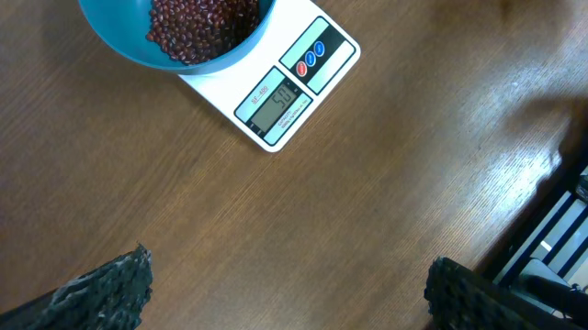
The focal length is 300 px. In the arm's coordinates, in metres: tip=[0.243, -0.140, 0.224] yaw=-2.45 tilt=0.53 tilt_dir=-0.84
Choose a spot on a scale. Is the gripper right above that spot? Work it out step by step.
Scale: pixel (270, 90)
Spot straight below the gripper: (297, 211)
Gap right in the picture ≈ -0.030 m
Gap up in the picture ≈ 0.129 m
Picture right, in the arm's axes = (cos(yaw), sin(yaw)) = (cos(-2.45), sin(-2.45)) = (-0.770, -0.638)
Picture up, in the arm's axes = (-sin(yaw), cos(yaw)) = (0.638, -0.770)
Move = gap right · picture right + gap up · picture up = -0.030 · (-0.770, -0.638) + 0.129 · (0.638, -0.770) = (0.105, -0.080) m
Goal = tip + move = (0.243, -0.140) + (0.105, -0.080) = (0.348, -0.220) m
Length of the move = √(0.105² + (-0.080)²) = 0.132 m
Lined up (within 0.02 m)? 0.132 ≥ 0.02, so no
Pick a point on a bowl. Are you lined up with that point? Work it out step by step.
Bowl: pixel (119, 18)
Spot straight below the gripper: (297, 211)
Gap right in the picture ≈ -0.162 m
Gap up in the picture ≈ 0.177 m
Picture right, in the arm's axes = (cos(yaw), sin(yaw)) = (cos(-2.45), sin(-2.45)) = (-0.770, -0.638)
Picture up, in the arm's axes = (-sin(yaw), cos(yaw)) = (0.638, -0.770)
Move = gap right · picture right + gap up · picture up = -0.162 · (-0.770, -0.638) + 0.177 · (0.638, -0.770) = (0.238, -0.033) m
Goal = tip + move = (0.243, -0.140) + (0.238, -0.033) = (0.481, -0.173) m
Length of the move = √(0.238² + (-0.033)²) = 0.240 m
Lined up (within 0.02 m)? 0.240 ≥ 0.02, so no
